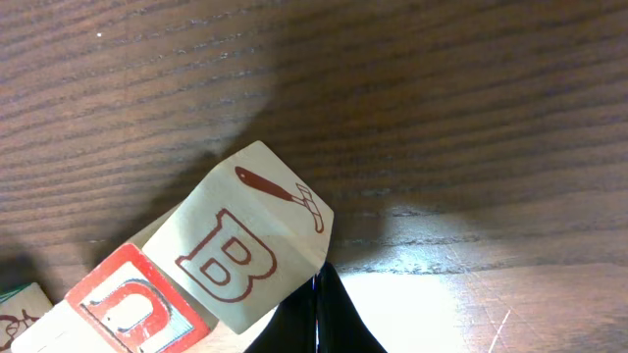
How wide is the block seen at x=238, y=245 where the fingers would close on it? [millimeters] 39 millimeters wide.
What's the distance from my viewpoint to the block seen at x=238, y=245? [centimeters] About 6.6 centimeters from the camera.
